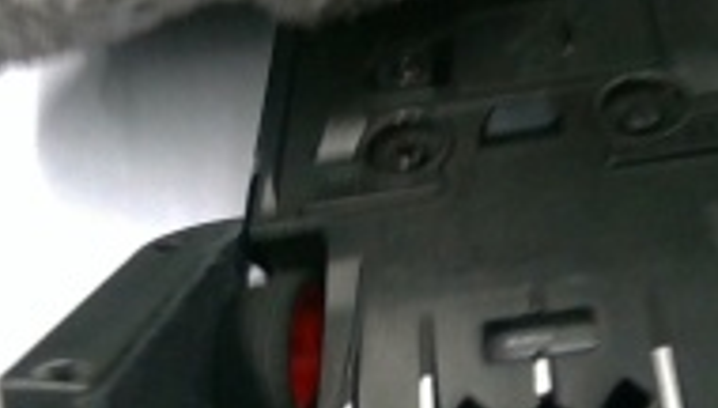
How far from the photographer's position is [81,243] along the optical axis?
0.155 metres

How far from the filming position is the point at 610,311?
0.234 feet

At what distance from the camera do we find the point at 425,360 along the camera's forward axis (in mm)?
73

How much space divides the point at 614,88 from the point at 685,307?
0.028 metres

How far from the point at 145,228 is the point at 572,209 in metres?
0.094

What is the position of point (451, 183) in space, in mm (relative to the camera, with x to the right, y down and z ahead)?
(10, -2, 85)

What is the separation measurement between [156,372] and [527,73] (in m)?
0.050

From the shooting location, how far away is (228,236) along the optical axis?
8.8 cm

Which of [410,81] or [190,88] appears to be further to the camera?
[190,88]

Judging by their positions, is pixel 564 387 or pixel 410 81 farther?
pixel 410 81

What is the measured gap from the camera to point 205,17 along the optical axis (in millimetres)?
173

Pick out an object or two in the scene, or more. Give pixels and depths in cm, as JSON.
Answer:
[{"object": "car", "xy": [538, 247], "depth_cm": 7.7}]

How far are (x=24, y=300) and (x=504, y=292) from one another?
4.18 inches

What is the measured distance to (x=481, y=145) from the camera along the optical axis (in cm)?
8.7

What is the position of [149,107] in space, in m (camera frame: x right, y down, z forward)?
(-0.040, -0.019, 0.165)

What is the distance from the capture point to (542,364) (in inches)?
2.76

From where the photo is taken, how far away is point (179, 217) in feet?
0.495

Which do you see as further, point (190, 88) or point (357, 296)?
point (190, 88)
